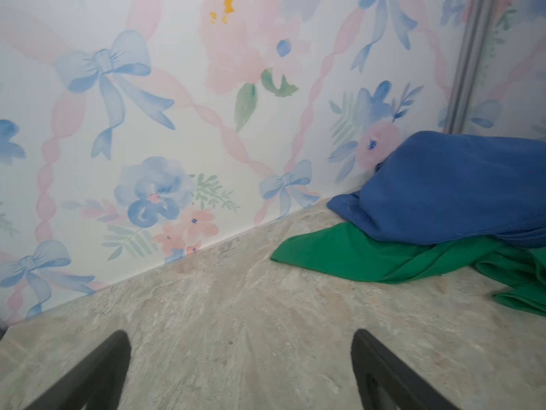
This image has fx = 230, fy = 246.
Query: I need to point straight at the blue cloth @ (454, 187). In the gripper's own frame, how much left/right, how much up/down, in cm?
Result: right 32.8 cm, then down 4.0 cm
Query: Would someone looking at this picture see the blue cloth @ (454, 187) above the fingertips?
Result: yes
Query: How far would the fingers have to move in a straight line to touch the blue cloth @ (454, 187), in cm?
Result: 42.1 cm
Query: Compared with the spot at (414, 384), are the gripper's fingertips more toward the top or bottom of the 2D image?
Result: top
